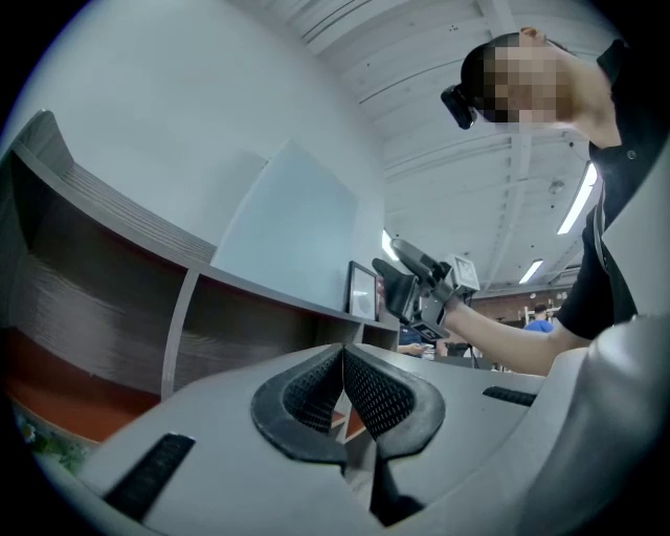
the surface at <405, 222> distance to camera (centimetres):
230.1
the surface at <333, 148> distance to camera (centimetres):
56.6
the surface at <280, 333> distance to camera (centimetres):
32.4
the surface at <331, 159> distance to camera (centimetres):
54.6
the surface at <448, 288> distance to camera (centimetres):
23.8
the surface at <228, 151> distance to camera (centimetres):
25.7
